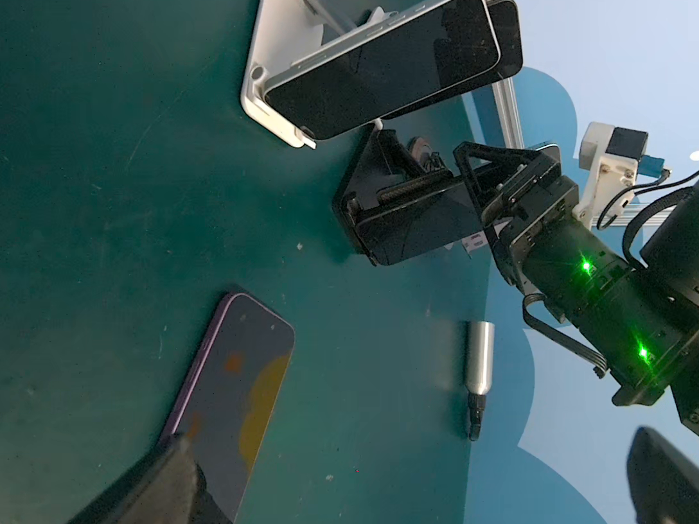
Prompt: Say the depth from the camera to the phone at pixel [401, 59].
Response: 26.4 centimetres

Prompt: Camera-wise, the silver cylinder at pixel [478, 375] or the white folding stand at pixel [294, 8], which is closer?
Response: The white folding stand

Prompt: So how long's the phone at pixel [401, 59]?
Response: 14.5 centimetres

